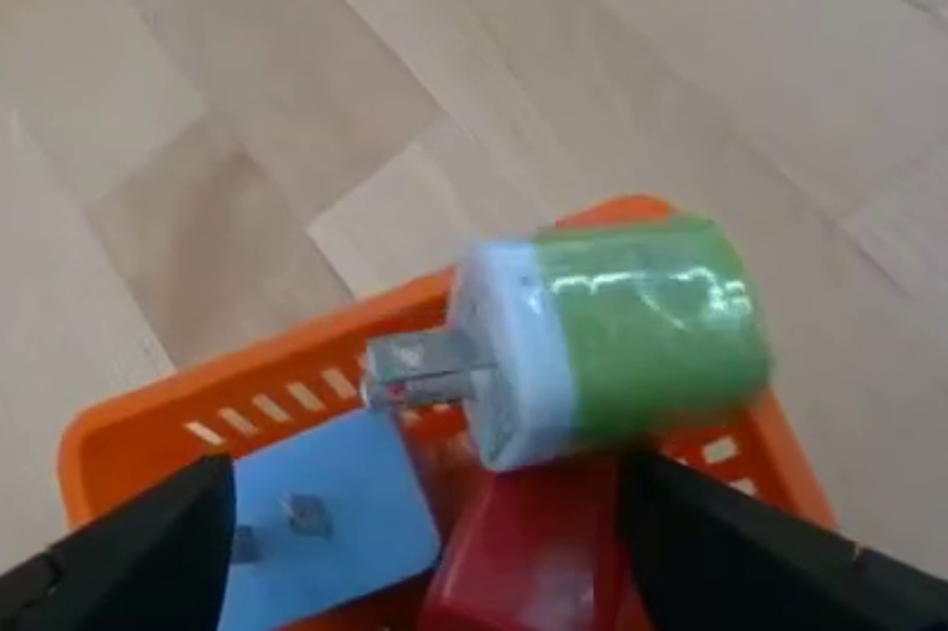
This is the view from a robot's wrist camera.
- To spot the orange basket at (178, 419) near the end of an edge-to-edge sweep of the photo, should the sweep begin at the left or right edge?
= right
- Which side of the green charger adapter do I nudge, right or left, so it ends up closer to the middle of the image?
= right
